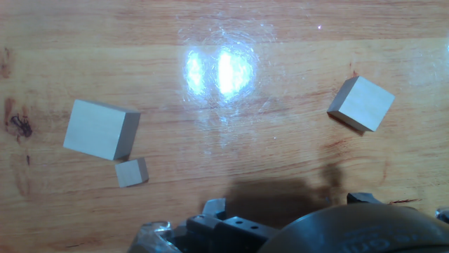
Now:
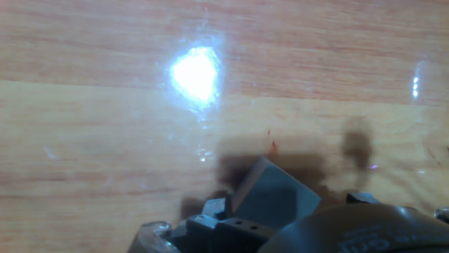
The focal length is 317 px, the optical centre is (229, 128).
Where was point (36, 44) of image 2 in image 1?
[194, 20]
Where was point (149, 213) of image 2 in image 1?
[273, 125]
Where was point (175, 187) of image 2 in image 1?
[289, 106]
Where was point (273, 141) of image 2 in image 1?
[354, 70]
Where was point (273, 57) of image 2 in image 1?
[349, 12]
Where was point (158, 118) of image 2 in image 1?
[274, 61]
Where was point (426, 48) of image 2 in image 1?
out of view
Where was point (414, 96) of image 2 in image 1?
out of view
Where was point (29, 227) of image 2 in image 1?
[197, 139]
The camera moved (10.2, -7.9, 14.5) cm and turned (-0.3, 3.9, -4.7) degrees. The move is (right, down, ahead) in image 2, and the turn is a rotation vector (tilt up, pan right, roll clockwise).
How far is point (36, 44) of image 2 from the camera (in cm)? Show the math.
Same point in image 1: (194, 20)
Lens distortion: small
Without the rotation = (194, 20) rotated by (0.3, -3.9, 4.7) degrees = (181, 14)
Parallax in x = 181 - 36 = 145 px
Pixels from centre = 181 - 229 = -48 px
Depth = (focal length · move right - pixels from centre · move ahead) / parallax = (317 · 10.2 - (-48) · 14.5) / 145 = (3233.4 - (-696)) / 145 = 3929.4 / 145 = 27.1 cm
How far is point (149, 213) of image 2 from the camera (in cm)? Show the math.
Same point in image 1: (273, 125)
Lens distortion: small
Without the rotation = (273, 125) rotated by (0.3, -3.9, 4.7) degrees = (251, 126)
Parallax in x = 251 - 149 = 102 px
Pixels from centre = 251 - 229 = 22 px
Depth = (focal length · move right - pixels from centre · move ahead) / parallax = (317 · 10.2 - 22 · 14.5) / 102 = (3233.4 - 319) / 102 = 2914.4 / 102 = 28.6 cm
